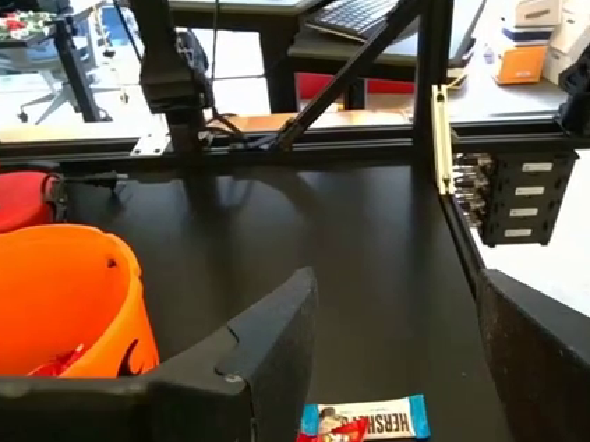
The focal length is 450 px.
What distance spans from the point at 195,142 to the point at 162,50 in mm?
149

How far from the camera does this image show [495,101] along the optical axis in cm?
272.9

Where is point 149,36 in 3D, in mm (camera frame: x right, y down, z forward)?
(-174, -224, 563)

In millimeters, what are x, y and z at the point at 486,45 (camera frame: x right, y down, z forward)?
(1332, -1227, 2995)

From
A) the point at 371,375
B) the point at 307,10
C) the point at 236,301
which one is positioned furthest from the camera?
the point at 307,10

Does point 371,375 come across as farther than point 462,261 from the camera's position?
No

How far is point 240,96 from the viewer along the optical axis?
2.773 meters

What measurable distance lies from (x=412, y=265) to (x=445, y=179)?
6.48 inches

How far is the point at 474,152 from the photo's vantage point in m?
0.661

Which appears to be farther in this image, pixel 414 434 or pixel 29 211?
pixel 29 211

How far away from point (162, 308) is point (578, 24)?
3.119 metres

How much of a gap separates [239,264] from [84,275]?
0.174 metres

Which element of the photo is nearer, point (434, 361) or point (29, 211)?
point (434, 361)

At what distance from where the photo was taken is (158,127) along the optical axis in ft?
2.533

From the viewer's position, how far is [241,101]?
2706 millimetres

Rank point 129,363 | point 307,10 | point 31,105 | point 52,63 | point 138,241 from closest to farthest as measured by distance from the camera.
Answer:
point 129,363 → point 138,241 → point 307,10 → point 52,63 → point 31,105

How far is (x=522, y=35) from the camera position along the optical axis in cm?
276.1

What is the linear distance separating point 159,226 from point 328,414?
0.335m

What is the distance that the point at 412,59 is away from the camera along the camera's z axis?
0.840 m

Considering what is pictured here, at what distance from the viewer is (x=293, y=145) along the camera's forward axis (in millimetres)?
690

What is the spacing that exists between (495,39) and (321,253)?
9.865 ft

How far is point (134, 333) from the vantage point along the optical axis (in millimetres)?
300

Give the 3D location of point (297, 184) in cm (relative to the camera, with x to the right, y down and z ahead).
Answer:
(0.6, -5.1, 63.2)
